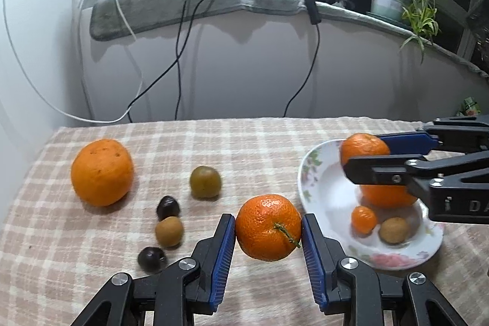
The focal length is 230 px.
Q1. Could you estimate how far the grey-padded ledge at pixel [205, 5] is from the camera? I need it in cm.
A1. Its depth is about 34.4 cm.

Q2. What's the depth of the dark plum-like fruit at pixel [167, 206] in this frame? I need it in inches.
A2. Approximately 7.5 in.

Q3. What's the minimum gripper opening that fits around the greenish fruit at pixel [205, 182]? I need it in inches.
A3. Something like 1.3 in.

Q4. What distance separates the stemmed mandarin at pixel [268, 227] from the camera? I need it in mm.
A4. Roughly 109 mm from the viewpoint.

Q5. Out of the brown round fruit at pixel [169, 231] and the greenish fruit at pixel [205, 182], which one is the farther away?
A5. The greenish fruit.

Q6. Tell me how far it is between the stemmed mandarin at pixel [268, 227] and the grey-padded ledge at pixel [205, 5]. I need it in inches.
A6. They're about 16.3 in apart.

